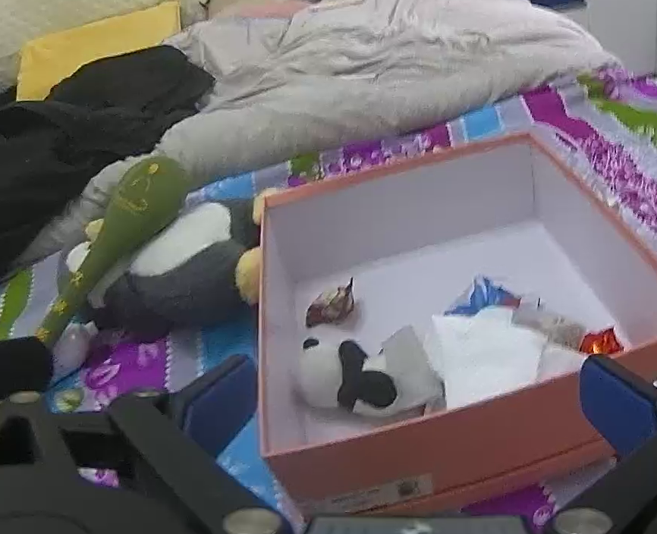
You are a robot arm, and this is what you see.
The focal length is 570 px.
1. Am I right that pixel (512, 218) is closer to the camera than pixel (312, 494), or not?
No.
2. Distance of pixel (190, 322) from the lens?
58.0 cm.
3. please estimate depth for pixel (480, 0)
126.9 cm.
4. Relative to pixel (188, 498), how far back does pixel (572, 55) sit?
89.4 cm.
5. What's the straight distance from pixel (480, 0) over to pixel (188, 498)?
144.1 cm.
